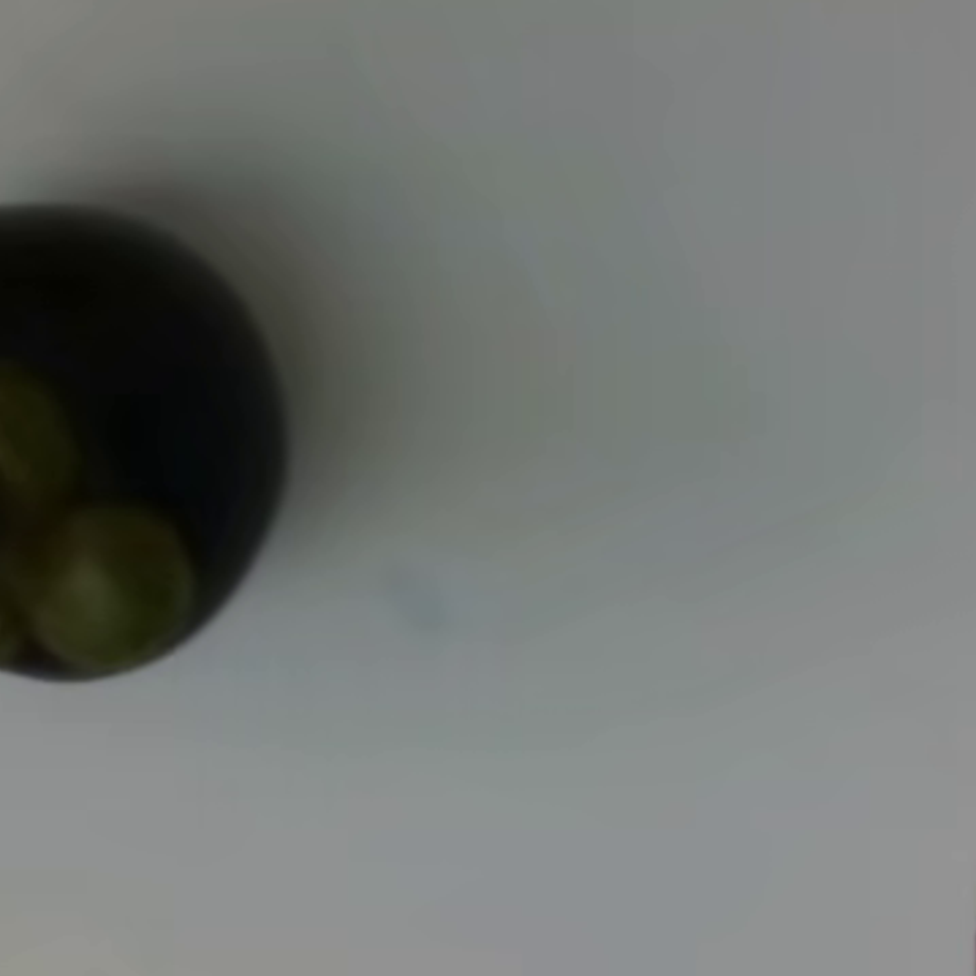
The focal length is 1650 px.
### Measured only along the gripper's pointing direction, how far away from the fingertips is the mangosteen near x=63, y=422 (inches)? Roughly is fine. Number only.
3

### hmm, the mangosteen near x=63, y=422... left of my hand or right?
left

